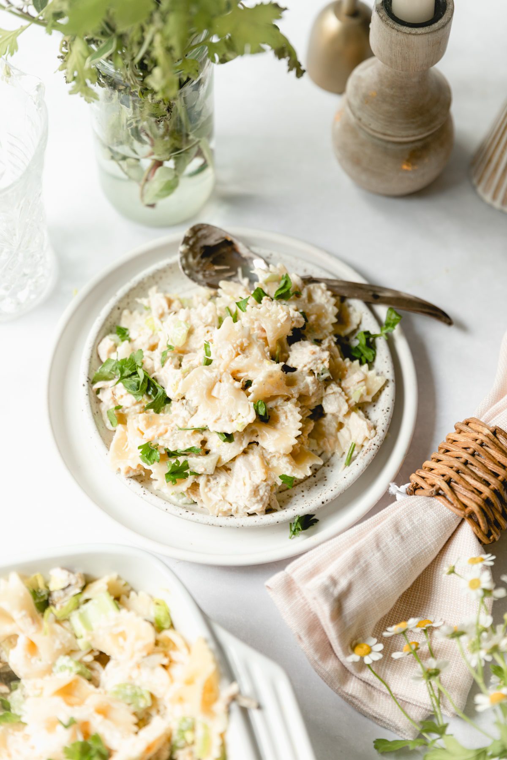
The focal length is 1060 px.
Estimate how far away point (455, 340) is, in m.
0.81
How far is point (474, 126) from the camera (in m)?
0.90
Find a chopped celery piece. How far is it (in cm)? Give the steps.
Position in the image: (92, 613)
Edges: (73, 630), (112, 597)
Size in the image = sqrt((112 - 73)^2 + (630 - 597)^2) = 51 px
Actual size ≈ 3.1 cm
Depth = focal length * actual size / size in the image = 1060 * 3.1 / 51 = 64.4 cm
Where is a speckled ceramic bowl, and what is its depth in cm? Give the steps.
Position in the image: (304, 489)
Edges: (92, 329), (370, 461)
Size in the image = sqrt((370 - 92)^2 + (461 - 329)^2) = 308 px
Actual size ≈ 21.5 cm
Depth = focal length * actual size / size in the image = 1060 * 21.5 / 308 = 74.0 cm
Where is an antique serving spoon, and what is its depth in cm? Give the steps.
Position in the image: (241, 261)
Edges: (179, 247), (448, 315)
Size in the image = sqrt((448 - 179)^2 + (315 - 247)^2) = 277 px
Actual size ≈ 20.7 cm
Depth = focal length * actual size / size in the image = 1060 * 20.7 / 277 = 79.2 cm
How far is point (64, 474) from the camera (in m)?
0.75
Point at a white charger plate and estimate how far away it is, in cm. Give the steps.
Position in the image: (175, 526)
Edges: (50, 374), (385, 489)
Size in the image = sqrt((385 - 50)^2 + (489 - 374)^2) = 354 px
Actual size ≈ 24.9 cm
Depth = focal length * actual size / size in the image = 1060 * 24.9 / 354 = 74.6 cm
